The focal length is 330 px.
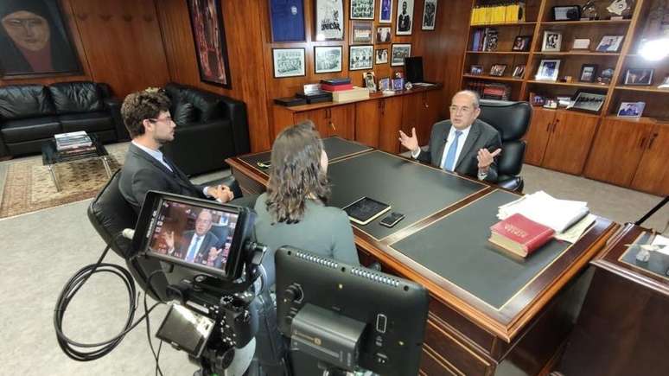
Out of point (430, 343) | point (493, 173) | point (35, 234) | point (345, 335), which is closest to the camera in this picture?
point (345, 335)

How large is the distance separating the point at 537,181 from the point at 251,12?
143 inches

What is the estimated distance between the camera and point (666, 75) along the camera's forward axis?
3.31 m

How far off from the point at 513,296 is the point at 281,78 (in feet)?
11.0

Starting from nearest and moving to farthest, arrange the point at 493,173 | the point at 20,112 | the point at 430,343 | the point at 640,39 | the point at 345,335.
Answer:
the point at 345,335 → the point at 430,343 → the point at 493,173 → the point at 640,39 → the point at 20,112

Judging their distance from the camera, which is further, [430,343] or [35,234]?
[35,234]

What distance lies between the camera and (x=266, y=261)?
1024 mm

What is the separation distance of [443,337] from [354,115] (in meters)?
3.18

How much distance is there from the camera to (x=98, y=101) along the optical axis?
514 centimetres

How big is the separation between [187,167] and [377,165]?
254cm

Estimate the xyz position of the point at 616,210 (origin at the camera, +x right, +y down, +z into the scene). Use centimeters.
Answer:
(267, 21, 311)

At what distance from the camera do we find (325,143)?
8.48 ft

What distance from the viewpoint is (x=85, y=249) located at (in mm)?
2600

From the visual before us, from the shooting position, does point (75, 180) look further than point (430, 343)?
Yes

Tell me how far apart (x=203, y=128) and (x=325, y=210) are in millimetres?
3036

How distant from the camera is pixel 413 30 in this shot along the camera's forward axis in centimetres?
473

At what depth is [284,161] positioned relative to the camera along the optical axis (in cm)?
115

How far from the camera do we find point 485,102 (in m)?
2.58

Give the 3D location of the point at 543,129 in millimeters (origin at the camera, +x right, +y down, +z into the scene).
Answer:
(2533, -713, 3986)

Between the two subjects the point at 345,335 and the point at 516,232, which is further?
the point at 516,232

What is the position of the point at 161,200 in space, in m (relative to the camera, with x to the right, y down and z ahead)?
(-0.45, 0.03, 0.85)

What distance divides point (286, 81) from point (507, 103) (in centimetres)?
236

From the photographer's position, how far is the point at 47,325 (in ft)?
6.25
